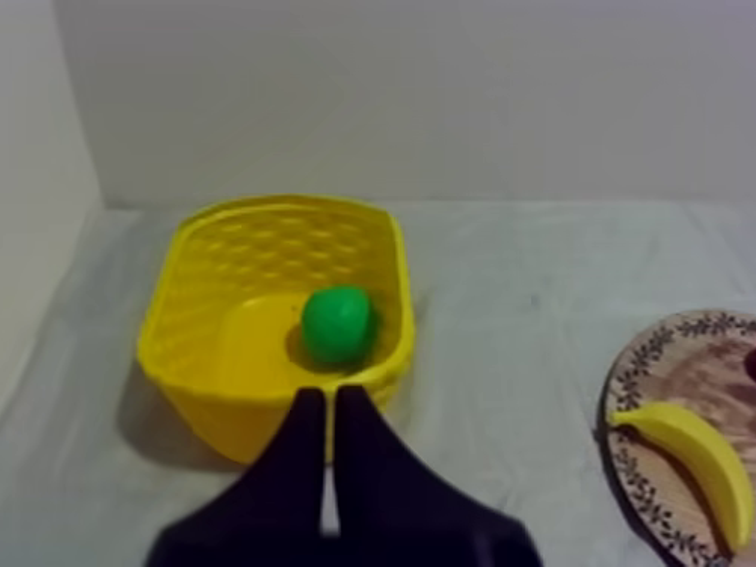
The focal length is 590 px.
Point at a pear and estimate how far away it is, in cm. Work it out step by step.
Location: (338, 323)
Edges: (339, 287), (339, 367)
Size in the image = 367 − 287 = 80 px
Actual size ≈ 6.9 cm
Distance from the camera = focal length × actual size / size in the image = 590 × 6.9 / 80 = 50.9 cm
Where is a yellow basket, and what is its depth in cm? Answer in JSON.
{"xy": [207, 309], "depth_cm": 53.4}
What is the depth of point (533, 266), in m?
0.605
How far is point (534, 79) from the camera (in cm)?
61.0
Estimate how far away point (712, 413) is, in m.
0.427
